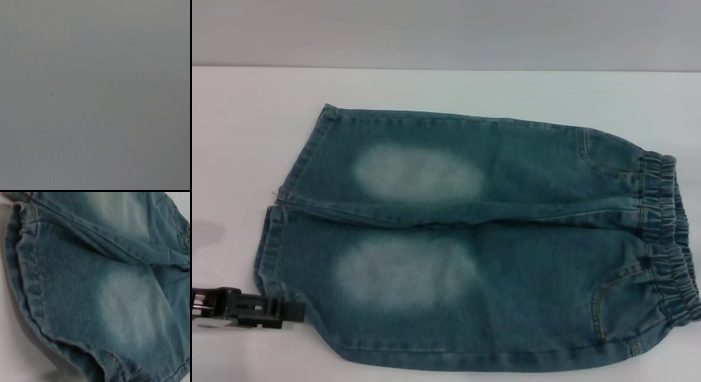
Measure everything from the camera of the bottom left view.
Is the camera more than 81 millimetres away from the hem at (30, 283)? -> yes
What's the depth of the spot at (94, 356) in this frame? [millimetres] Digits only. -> 190
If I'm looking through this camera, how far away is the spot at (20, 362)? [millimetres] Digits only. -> 161
